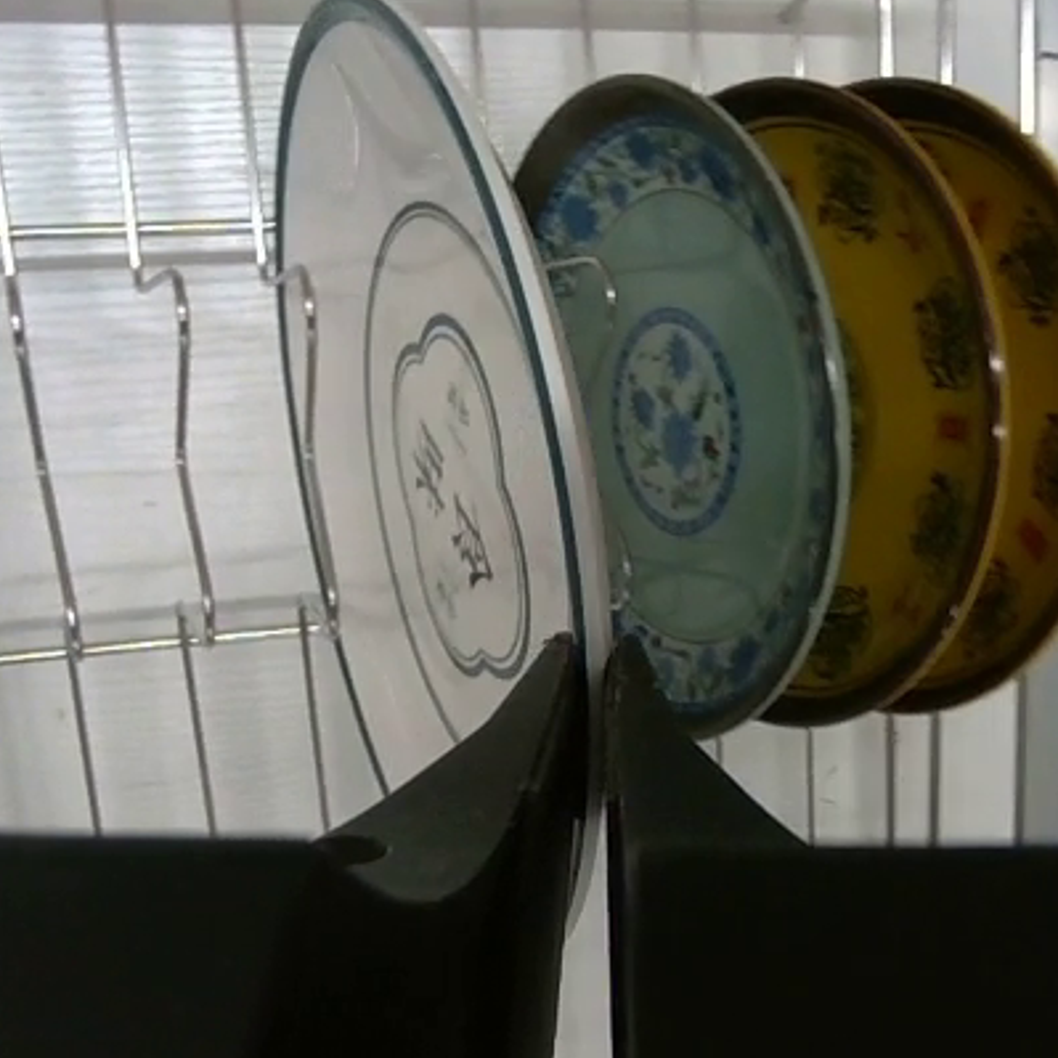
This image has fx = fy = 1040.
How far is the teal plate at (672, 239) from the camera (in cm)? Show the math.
Real span ≈ 13.2 cm
Edge pixels: (635, 75), (775, 696)
Span in the image = √((775 − 635)² + (696 − 75)²) = 637 px
Depth = focal length × real span / span in the image = 1040 × 13.2 / 637 = 21.6 cm
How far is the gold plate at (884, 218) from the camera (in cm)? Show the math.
Real span ≈ 12.5 cm
Edge pixels: (847, 92), (894, 695)
Span in the image = √((894 − 847)² + (695 − 92)²) = 605 px
Depth = focal length × real span / span in the image = 1040 × 12.5 / 605 = 21.5 cm
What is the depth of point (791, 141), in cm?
23.0
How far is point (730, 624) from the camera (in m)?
0.235
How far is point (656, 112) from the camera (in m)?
0.219
